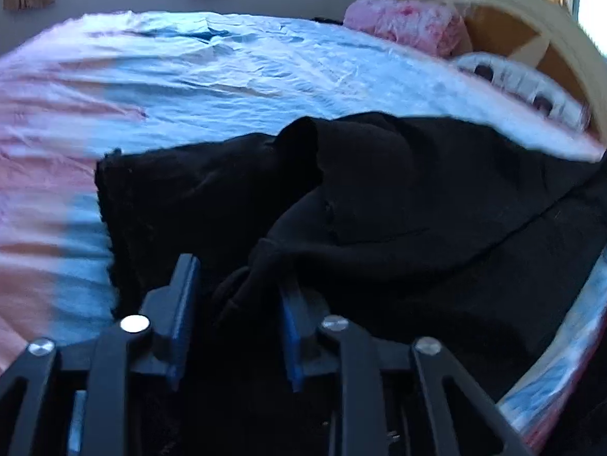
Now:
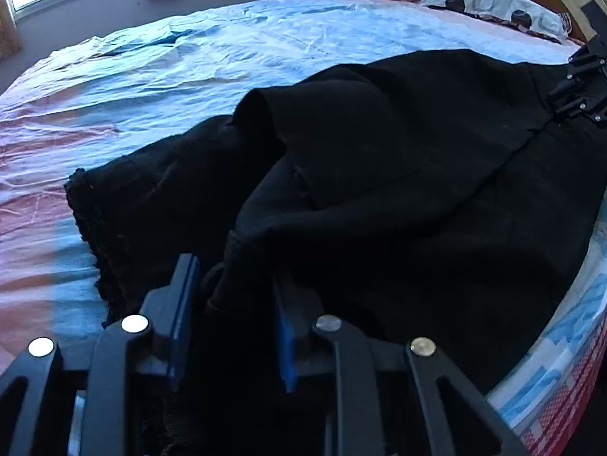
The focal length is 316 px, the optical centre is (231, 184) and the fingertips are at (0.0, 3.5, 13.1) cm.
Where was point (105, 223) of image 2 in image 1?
[133, 209]
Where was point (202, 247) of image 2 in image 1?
[222, 252]
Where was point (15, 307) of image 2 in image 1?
[15, 271]
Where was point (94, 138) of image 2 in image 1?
[119, 116]
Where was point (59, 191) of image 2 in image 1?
[80, 162]
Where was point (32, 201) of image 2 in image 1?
[48, 164]
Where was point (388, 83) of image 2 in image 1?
[417, 140]
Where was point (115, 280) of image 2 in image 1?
[132, 268]
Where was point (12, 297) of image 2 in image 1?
[14, 260]
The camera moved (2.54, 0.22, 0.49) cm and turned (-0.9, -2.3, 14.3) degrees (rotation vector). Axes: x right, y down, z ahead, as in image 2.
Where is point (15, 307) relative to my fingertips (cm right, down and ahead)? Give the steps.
Match in image 1: (15, 271)
Lens distortion: too large to triangulate
Estimated depth ≈ 13.6 cm
Right of the camera ≈ -12.0 cm
Down from the camera ≈ 6.8 cm
From the fingertips = (right, down, depth) − fingertips = (-12.0, 6.8, 13.6) − (0.0, 3.5, 13.1) = (-12.0, 3.3, 0.5) cm
Between the fingers? no
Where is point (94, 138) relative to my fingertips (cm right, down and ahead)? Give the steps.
Match in image 1: (119, 116)
Lens distortion: too large to triangulate
Estimated depth ≈ 29.4 cm
Right of the camera ≈ -13.7 cm
Down from the camera ≈ -4.6 cm
From the fingertips = (right, down, depth) − fingertips = (-13.7, -4.6, 29.4) − (0.0, 3.5, 13.1) = (-13.7, -8.1, 16.3) cm
Between the fingers? no
